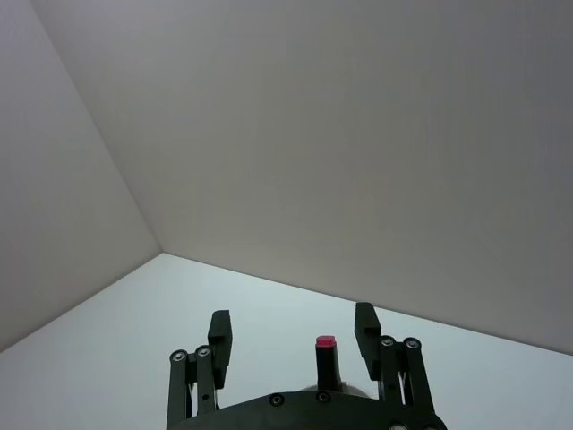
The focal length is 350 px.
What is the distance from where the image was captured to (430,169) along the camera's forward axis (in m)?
0.339

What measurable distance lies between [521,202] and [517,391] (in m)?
0.171

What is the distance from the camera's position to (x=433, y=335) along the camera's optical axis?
399 millimetres

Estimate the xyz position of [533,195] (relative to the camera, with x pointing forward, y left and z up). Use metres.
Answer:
(0.290, -0.207, 0.017)

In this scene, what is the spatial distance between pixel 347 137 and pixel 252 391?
1.034 feet

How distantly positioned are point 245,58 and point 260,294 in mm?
361

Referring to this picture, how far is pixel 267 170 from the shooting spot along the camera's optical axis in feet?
1.633

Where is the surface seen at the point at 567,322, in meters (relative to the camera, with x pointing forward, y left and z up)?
(0.325, -0.264, -0.100)

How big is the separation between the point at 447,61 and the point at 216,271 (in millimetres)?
551

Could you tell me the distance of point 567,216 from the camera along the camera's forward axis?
0.921ft

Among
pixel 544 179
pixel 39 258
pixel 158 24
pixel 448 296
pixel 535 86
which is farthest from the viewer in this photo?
pixel 39 258

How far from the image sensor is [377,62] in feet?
1.050

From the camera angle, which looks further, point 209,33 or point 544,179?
point 209,33

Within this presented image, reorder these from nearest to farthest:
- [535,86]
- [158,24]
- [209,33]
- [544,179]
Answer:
[535,86]
[544,179]
[209,33]
[158,24]

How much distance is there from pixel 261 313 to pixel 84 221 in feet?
1.482

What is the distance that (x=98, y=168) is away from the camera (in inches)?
29.22

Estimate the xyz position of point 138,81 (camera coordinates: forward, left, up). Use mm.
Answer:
(587, 243, 224)

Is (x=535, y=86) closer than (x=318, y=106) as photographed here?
Yes

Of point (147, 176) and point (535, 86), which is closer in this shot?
point (535, 86)

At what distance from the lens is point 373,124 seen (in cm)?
35.4

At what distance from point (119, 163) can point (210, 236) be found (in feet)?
1.035

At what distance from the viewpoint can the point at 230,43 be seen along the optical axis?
0.422 meters

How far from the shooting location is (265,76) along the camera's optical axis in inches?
16.29
